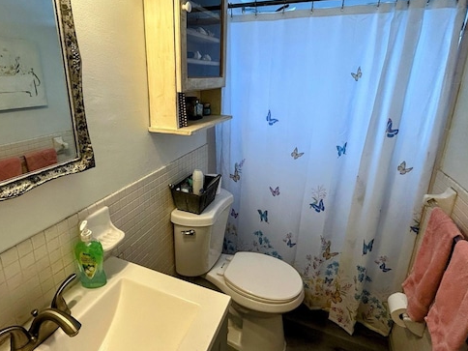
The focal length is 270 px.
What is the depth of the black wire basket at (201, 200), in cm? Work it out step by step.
Edges: (169, 187), (218, 187)
Real size ≈ 24.6 cm
Apparent size = 218 − 169 = 49 px
Distance from the camera = focal length × real size / apparent size = 270 × 24.6 / 49 = 135.6 cm
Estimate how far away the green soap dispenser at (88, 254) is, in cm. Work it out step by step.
Edges: (85, 220), (93, 288)
Real size ≈ 21.8 cm
Apparent size = √((93 − 85)² + (288 − 220)²) = 68 px
Distance from the camera = focal length × real size / apparent size = 270 × 21.8 / 68 = 86.6 cm
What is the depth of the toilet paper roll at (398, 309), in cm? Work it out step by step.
Edges: (399, 292), (399, 325)
Real size ≈ 14.9 cm
Apparent size = 325 − 292 = 33 px
Distance from the camera = focal length × real size / apparent size = 270 × 14.9 / 33 = 121.9 cm
